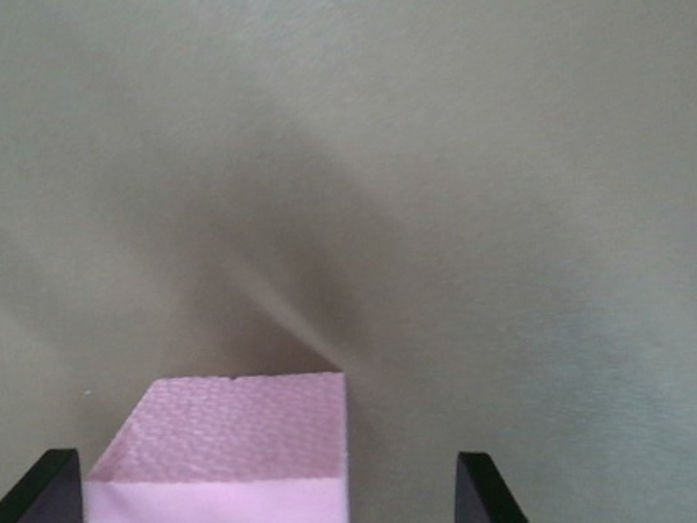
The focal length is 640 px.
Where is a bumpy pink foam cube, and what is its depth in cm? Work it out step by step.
Pixel: (216, 494)
Edge pixels: (88, 507), (346, 503)
Apparent size = sqrt((346 - 88)^2 + (507 - 503)^2) = 258 px
True size: about 6.0 cm
Distance = focal length * true size / apparent size = 640 * 6.0 / 258 = 14.9 cm
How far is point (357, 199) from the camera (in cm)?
19.0
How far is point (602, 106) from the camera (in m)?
0.18
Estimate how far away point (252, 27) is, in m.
0.18
